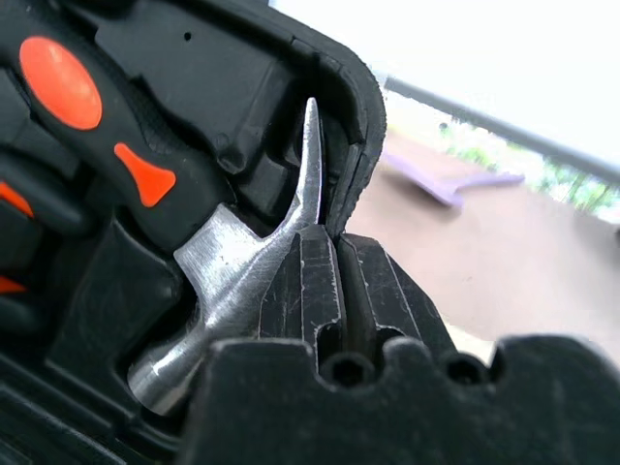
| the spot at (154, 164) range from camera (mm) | 117 |
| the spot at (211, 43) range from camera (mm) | 120 |
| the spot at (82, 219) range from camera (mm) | 128 |
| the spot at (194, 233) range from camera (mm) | 116 |
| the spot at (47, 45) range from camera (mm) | 119 |
